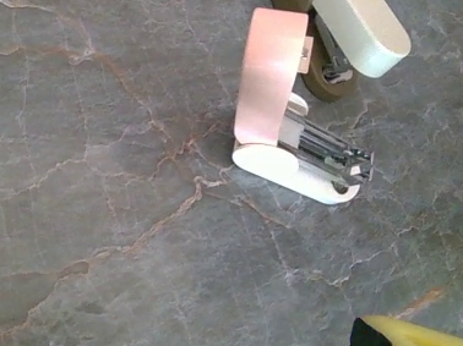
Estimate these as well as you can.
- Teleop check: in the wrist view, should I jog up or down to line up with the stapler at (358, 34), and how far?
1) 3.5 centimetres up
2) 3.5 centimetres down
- 1
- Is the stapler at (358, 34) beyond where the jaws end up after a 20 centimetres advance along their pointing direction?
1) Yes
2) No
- 2
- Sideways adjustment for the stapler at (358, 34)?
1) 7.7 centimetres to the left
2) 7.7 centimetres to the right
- 2
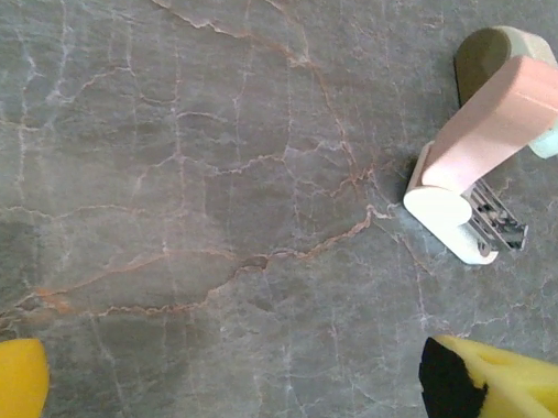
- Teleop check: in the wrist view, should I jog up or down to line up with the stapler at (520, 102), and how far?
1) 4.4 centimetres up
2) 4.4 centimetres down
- 1
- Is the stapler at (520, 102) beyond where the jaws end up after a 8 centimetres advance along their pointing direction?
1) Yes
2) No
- 2
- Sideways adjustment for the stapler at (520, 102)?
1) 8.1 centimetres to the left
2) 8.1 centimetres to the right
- 2
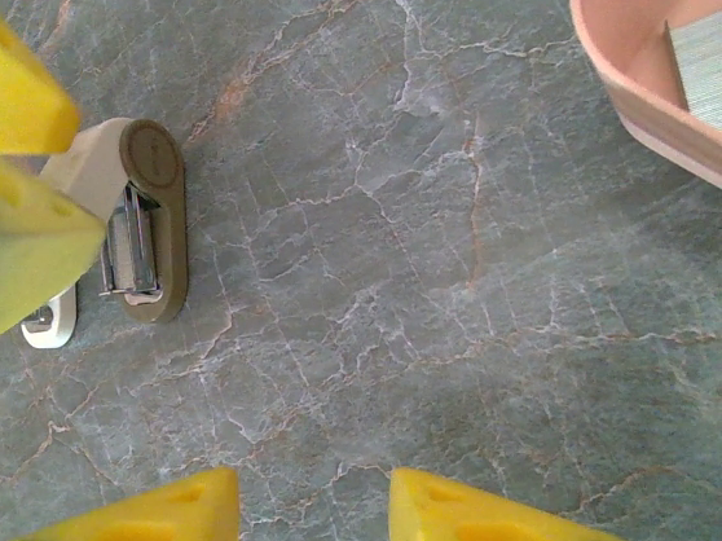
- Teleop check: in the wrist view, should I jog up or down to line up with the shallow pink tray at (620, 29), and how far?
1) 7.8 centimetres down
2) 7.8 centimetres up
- 2
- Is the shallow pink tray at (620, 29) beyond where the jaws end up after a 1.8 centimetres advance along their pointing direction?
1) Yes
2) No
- 1
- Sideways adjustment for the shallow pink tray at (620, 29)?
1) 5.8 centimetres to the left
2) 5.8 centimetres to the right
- 2
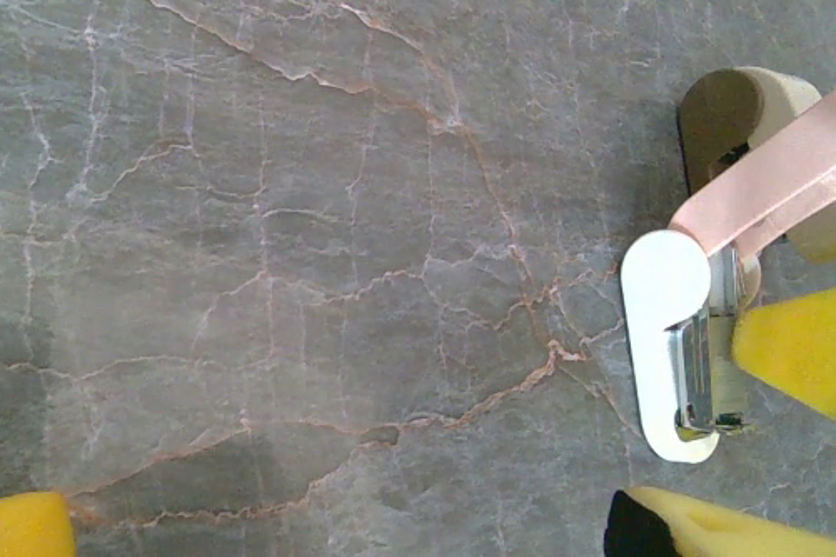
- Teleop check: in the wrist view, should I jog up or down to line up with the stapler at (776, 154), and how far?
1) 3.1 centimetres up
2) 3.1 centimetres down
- 1
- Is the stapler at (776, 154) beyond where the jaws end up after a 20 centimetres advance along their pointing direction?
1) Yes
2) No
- 2
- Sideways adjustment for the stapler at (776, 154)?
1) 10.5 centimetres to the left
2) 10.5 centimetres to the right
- 2
